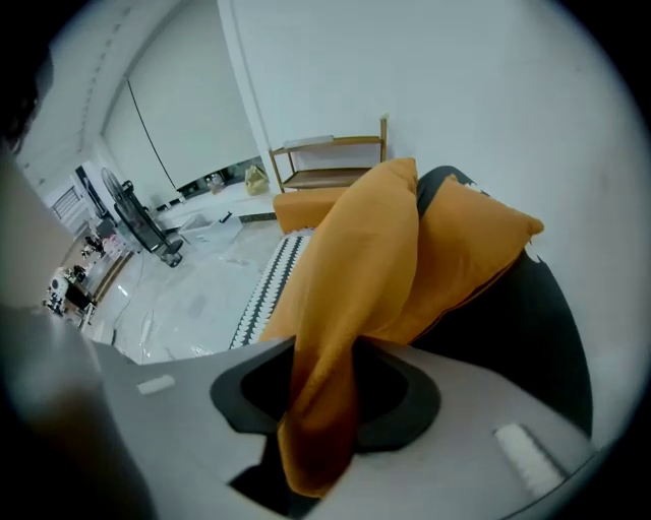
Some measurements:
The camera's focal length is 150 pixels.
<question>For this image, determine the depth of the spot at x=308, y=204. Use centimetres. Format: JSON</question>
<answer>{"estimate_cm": 63.0}</answer>
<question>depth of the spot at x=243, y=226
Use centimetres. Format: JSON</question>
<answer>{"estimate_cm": 166.6}</answer>
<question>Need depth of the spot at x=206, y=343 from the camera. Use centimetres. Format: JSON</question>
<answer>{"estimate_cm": 80.9}</answer>
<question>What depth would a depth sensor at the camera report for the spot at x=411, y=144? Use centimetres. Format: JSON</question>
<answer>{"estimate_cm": 67.5}</answer>
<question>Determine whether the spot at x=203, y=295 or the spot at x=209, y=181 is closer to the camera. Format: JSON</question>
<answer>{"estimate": "spot at x=203, y=295"}</answer>
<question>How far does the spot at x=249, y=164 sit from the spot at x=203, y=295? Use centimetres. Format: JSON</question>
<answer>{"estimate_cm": 146.7}</answer>
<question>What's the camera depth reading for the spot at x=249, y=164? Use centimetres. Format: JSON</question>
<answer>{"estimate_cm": 151.2}</answer>
